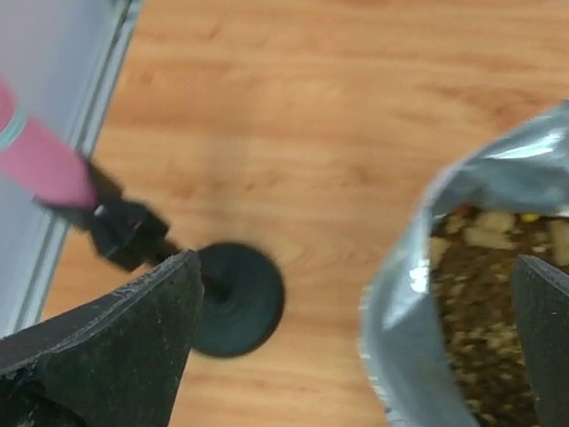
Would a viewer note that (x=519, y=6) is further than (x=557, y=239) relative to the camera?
Yes

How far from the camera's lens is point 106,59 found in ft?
2.21

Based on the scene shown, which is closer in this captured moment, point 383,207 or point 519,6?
point 383,207

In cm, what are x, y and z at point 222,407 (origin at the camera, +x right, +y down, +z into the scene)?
(-5.3, 17.2, 49.4)

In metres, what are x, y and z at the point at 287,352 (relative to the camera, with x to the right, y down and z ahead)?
(0.004, 0.126, 0.500)

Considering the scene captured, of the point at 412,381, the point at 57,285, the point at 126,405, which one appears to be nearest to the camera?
the point at 126,405

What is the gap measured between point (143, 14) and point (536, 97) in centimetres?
46.0

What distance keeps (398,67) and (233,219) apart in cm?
24.1

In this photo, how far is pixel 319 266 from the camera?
520 millimetres

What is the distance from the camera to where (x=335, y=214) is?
53.5 centimetres

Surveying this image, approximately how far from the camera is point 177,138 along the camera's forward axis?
1.956ft

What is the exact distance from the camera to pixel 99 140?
0.61 metres

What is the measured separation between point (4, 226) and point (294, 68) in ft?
1.10

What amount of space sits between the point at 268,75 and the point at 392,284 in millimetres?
398

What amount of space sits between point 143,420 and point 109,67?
0.61m

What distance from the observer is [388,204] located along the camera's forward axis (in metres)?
0.53

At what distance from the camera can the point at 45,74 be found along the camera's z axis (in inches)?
24.15

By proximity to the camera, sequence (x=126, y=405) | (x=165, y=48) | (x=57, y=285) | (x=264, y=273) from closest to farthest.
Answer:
(x=126, y=405) < (x=264, y=273) < (x=57, y=285) < (x=165, y=48)

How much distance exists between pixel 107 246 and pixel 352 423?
0.27 meters

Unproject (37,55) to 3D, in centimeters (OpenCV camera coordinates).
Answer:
(-25.3, -16.4, 59.7)

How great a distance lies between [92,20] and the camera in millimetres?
678

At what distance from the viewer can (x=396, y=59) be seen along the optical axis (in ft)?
1.91
